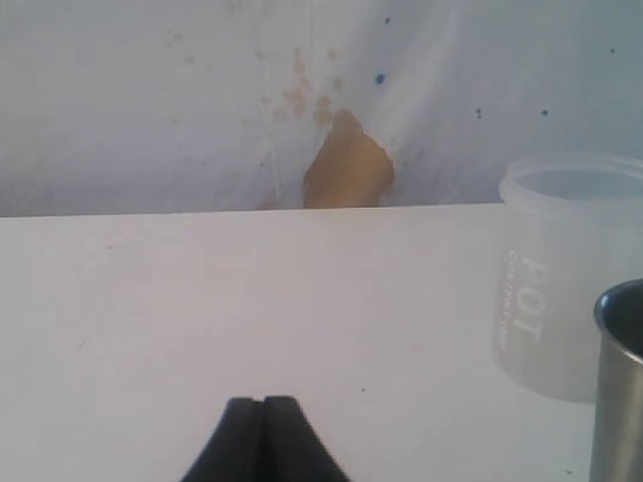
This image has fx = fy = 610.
In the left-right direction, how far is the translucent plastic container seen at (568, 289) from the fingers (centimetres)? Answer: right by 19.0
